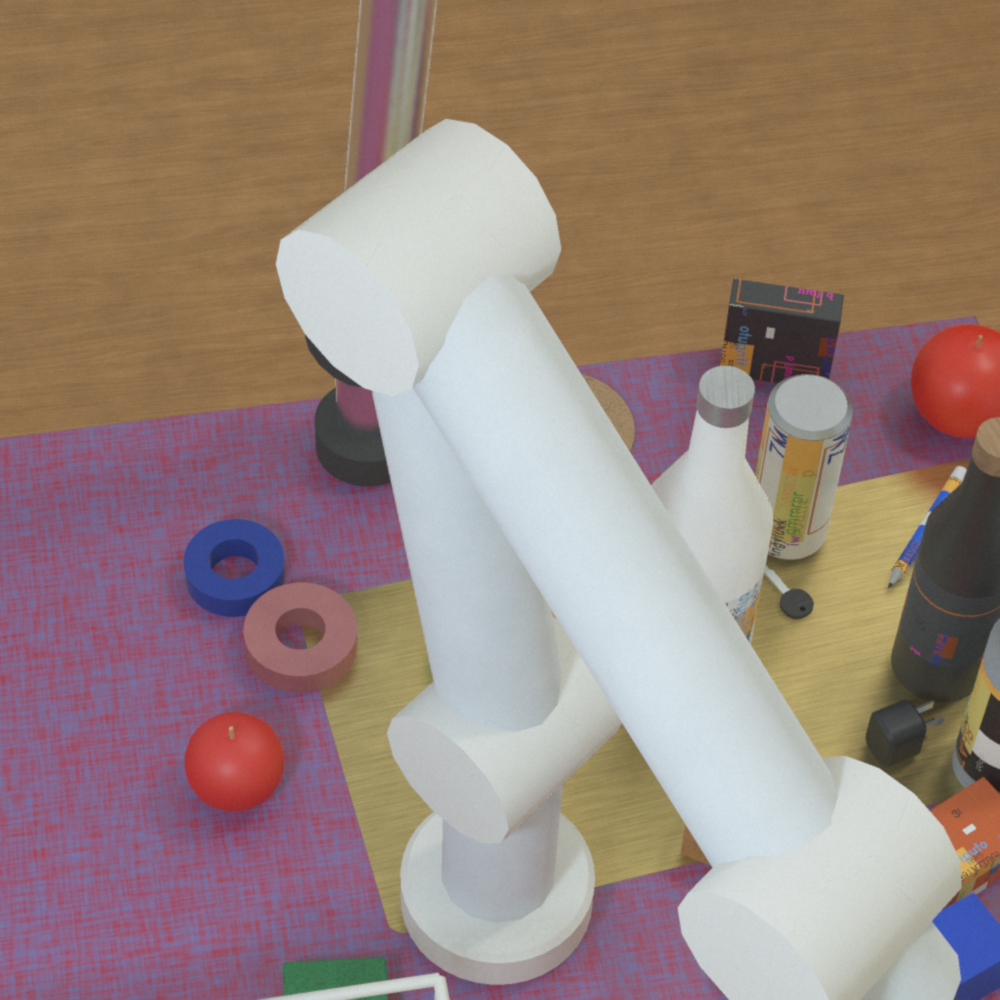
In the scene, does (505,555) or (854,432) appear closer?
(505,555)

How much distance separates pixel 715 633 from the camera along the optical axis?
114.5 cm

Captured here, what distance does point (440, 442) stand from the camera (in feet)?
3.971

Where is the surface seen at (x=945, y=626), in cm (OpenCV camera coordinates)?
(27.1, 7.7, 159.0)

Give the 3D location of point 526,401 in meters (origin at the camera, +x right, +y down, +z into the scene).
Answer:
(0.012, -0.043, 1.140)

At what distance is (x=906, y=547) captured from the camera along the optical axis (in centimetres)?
171.8

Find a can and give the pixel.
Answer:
(802, 461)

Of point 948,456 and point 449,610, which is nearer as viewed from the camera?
point 449,610

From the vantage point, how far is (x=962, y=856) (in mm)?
1543

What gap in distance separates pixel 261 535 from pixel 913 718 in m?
0.433

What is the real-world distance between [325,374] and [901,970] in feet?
6.389

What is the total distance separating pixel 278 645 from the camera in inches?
64.67

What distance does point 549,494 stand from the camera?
113.9 centimetres

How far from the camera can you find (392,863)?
157.2cm

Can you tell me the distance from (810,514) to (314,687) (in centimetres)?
33.6

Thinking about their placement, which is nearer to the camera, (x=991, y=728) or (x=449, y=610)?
(x=449, y=610)

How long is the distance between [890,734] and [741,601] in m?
0.149

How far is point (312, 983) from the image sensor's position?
149.6 cm
